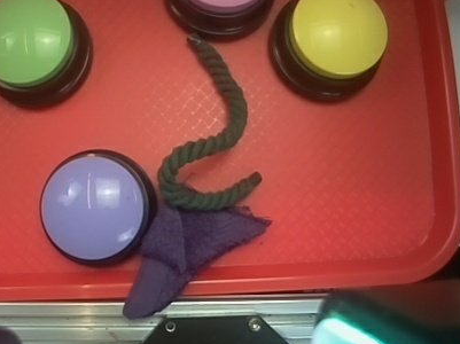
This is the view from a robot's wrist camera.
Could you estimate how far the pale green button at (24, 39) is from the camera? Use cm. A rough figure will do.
Approximately 25 centimetres
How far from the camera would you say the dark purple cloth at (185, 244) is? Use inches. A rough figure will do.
Approximately 10 inches
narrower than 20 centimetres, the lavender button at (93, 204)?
Yes
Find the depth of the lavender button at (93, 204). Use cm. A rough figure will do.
Approximately 25 centimetres
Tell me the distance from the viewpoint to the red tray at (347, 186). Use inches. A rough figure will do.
Approximately 11 inches
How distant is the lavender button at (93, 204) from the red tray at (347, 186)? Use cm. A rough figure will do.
Approximately 19 centimetres
